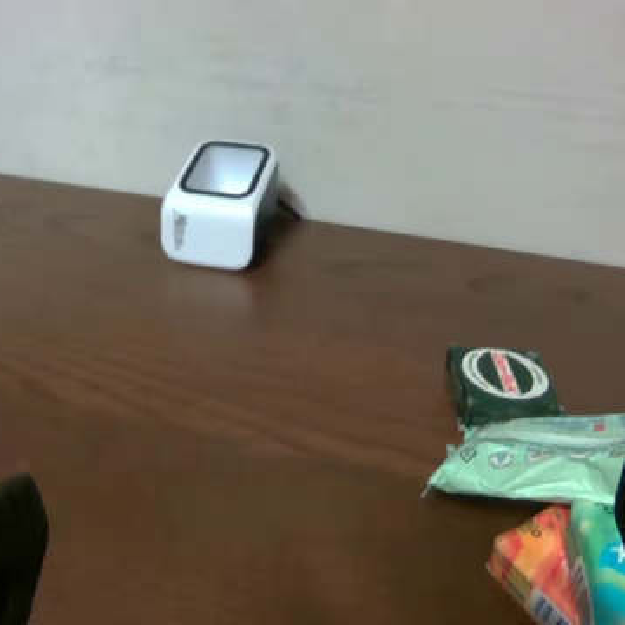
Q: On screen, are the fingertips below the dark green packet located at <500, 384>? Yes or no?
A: yes
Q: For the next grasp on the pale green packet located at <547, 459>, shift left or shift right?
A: right
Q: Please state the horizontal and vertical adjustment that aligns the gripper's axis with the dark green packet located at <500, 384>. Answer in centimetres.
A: right: 11.6 and down: 12.0
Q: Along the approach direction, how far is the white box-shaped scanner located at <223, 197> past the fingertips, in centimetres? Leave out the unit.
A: 42.1
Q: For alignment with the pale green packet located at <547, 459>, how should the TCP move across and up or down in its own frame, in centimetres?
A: right: 11.3 and down: 11.0
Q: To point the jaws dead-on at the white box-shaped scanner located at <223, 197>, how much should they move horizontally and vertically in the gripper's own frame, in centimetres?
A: left: 8.5 and down: 4.4
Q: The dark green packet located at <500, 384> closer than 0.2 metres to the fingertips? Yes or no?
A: no
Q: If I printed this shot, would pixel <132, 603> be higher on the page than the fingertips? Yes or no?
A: no
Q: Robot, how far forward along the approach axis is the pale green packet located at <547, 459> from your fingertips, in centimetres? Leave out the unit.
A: 14.9
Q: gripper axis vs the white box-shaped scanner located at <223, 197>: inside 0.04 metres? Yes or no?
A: no
